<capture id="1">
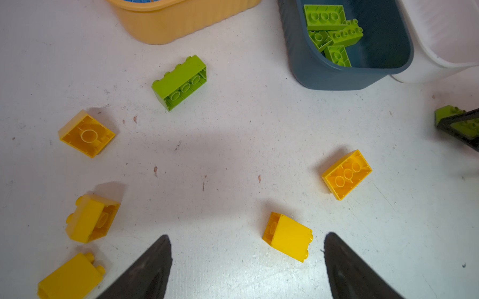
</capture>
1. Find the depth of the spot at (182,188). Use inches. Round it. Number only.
8
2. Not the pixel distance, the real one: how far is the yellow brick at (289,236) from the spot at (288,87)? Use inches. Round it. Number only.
7
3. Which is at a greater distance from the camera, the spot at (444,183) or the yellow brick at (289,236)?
spot at (444,183)
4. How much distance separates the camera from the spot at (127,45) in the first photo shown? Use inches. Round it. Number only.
9
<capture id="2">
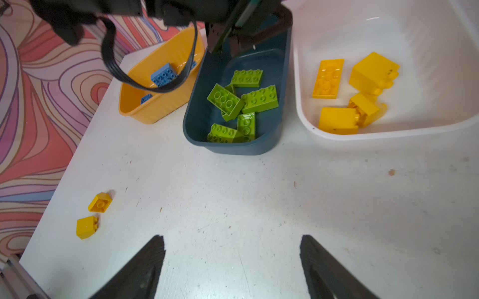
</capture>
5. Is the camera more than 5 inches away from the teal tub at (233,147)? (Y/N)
Y
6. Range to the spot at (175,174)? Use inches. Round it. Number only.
13
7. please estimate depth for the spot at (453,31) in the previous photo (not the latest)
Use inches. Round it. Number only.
12
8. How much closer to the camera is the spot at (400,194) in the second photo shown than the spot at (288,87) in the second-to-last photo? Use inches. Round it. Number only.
3
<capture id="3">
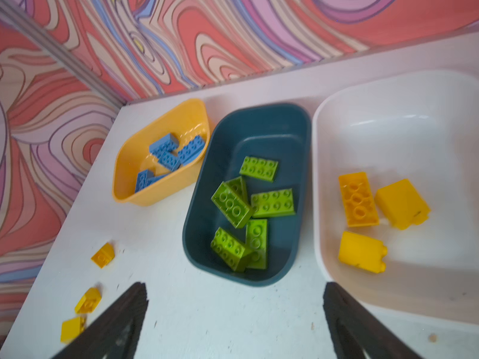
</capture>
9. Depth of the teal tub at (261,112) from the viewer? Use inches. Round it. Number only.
13
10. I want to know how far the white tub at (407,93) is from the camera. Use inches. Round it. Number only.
10
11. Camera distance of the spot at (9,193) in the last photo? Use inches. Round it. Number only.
20
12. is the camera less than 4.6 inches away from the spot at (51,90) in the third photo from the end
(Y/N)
N
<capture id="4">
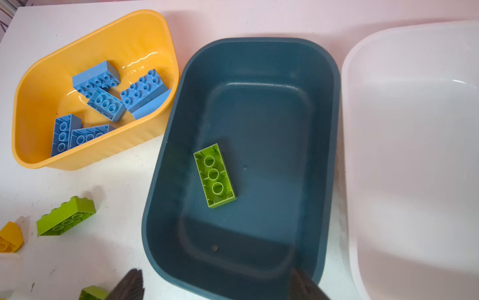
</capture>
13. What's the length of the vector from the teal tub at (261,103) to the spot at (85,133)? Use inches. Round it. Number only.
10
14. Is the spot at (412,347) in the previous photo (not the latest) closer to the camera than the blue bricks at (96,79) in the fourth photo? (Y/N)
Y
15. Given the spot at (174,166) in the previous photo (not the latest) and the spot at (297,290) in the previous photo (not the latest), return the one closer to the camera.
spot at (297,290) in the previous photo (not the latest)
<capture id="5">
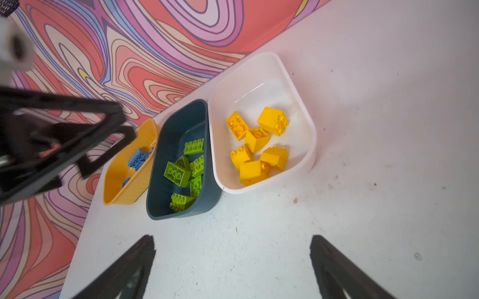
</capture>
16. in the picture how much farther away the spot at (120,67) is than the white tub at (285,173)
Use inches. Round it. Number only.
13
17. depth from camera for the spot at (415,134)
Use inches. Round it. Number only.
8
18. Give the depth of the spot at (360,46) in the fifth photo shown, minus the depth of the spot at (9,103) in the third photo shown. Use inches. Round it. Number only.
-8
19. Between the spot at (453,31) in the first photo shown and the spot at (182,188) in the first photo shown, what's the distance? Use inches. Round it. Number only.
21
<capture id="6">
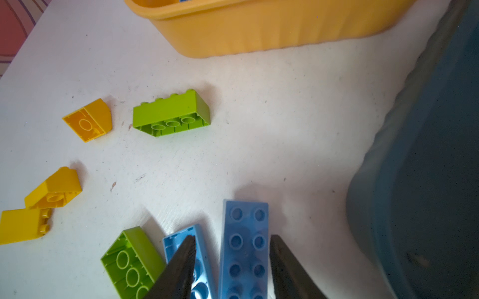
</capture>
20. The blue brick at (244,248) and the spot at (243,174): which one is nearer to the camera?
blue brick at (244,248)
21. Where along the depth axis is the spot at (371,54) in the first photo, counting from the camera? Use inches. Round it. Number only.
11
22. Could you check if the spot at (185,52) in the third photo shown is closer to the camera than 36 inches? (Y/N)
Y
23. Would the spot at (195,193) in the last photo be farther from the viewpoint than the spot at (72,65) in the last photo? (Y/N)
N
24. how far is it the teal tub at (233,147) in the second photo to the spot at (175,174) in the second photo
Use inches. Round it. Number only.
6
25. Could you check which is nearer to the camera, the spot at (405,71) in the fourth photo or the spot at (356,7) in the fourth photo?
spot at (405,71) in the fourth photo
